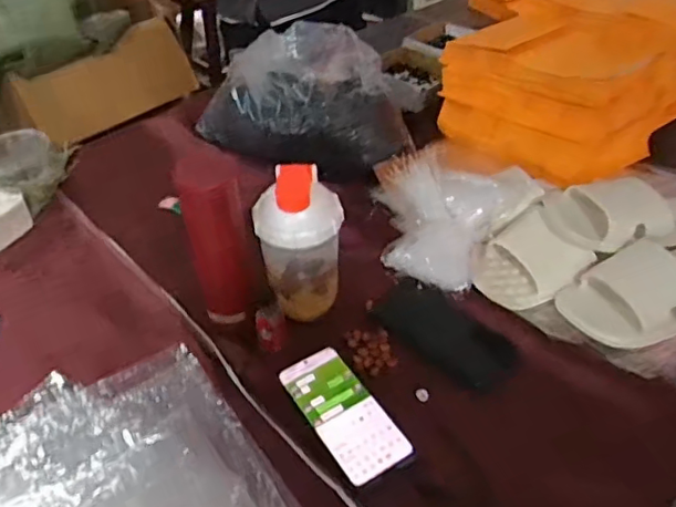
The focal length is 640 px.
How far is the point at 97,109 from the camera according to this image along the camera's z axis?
1.664 m

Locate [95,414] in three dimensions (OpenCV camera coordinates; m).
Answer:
(-0.259, 0.171, 0.679)

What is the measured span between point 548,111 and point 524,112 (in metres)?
0.039

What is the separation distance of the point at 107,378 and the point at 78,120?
3.568 feet

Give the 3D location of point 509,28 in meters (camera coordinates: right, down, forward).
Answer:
(0.368, -0.484, 1.361)

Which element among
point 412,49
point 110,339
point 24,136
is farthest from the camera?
point 412,49

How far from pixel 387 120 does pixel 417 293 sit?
35.1 cm

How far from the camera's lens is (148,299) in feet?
2.686

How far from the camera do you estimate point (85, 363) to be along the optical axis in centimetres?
76.0

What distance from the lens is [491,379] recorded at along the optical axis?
0.697 metres

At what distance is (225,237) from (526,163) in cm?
60.2

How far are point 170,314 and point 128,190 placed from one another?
1.017 ft

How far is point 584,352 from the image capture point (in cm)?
73.5

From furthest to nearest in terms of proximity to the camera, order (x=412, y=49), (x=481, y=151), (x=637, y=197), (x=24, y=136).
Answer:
(x=412, y=49)
(x=481, y=151)
(x=24, y=136)
(x=637, y=197)

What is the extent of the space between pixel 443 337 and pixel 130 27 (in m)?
1.354

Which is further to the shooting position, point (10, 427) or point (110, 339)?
point (110, 339)

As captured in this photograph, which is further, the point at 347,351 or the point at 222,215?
the point at 347,351

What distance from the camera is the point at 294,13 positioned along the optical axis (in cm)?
165.4

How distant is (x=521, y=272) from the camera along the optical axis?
85.1 cm

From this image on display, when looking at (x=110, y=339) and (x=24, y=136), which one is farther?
(x=24, y=136)

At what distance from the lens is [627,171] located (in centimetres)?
106.5

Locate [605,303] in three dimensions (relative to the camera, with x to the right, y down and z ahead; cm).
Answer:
(33.7, 6.3, 81.0)

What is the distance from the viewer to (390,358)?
739mm
